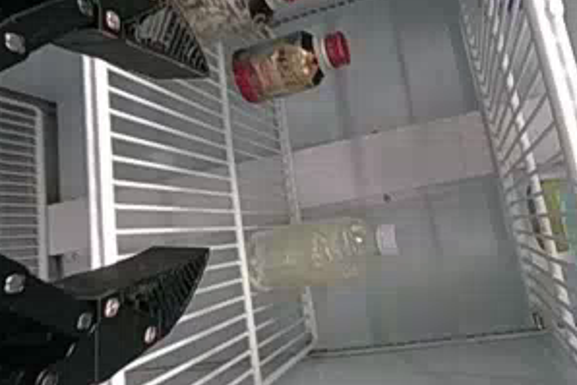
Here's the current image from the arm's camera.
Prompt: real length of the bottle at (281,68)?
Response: It comes to about 12.7 cm.

